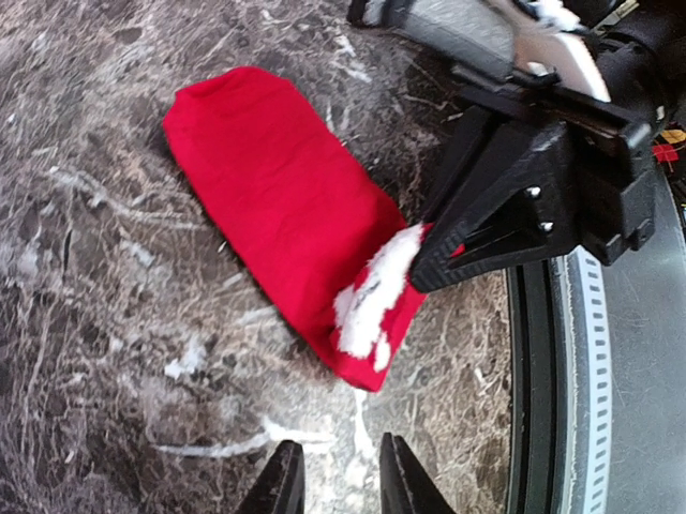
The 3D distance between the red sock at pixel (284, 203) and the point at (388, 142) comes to 79 millimetres.
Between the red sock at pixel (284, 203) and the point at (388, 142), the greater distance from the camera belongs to the point at (388, 142).
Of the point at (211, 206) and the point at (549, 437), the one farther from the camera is the point at (549, 437).
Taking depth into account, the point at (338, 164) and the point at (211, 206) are 63 millimetres apart.
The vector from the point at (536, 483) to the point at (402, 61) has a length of 292 millimetres.
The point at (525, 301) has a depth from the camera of 208 millimetres.
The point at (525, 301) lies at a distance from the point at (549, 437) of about 91 millimetres.
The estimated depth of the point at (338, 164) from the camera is 171 millimetres.
